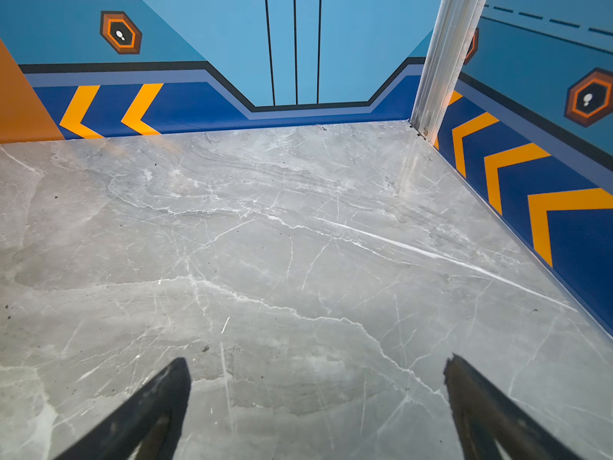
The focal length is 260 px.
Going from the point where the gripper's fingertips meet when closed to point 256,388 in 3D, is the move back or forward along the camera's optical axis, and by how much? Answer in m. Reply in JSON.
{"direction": "forward", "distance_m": 0.074}

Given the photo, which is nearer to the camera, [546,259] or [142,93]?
[546,259]

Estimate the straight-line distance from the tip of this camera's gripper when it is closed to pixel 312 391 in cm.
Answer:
8.7

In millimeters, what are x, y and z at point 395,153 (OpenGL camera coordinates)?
(126, 103, -358)

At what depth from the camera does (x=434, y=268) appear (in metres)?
0.23

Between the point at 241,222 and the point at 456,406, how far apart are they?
22.4 centimetres

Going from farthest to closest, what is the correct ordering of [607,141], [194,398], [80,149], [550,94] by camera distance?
[80,149]
[550,94]
[607,141]
[194,398]

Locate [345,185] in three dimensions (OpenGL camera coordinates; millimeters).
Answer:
(47, 50, -308)

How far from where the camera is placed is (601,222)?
23.5 centimetres

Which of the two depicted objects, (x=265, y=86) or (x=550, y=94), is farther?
(x=265, y=86)

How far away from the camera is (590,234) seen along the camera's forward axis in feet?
0.81

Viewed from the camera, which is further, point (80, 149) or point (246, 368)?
point (80, 149)

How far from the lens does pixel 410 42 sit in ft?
1.27

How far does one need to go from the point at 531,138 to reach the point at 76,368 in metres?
0.47

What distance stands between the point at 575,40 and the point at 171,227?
0.43m

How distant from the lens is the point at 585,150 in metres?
0.24

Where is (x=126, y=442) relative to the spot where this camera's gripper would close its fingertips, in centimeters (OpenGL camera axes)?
(-4.8, -0.3, 2.7)

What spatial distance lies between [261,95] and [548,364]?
1.453 ft

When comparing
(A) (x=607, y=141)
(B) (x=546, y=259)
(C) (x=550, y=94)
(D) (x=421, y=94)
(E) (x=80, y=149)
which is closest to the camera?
(A) (x=607, y=141)

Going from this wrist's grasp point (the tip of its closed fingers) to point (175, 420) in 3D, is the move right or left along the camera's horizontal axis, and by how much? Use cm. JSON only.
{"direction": "left", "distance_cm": 4.6}

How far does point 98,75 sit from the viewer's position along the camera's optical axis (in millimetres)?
362

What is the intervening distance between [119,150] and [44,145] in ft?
0.34

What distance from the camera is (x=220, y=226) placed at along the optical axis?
26.3cm

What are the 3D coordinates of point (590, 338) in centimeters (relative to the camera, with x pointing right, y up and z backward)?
(21.4, -7.6, -18.7)

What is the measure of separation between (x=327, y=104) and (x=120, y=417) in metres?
0.45

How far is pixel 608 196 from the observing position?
22.7 cm

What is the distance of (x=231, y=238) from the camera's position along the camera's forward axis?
253 mm
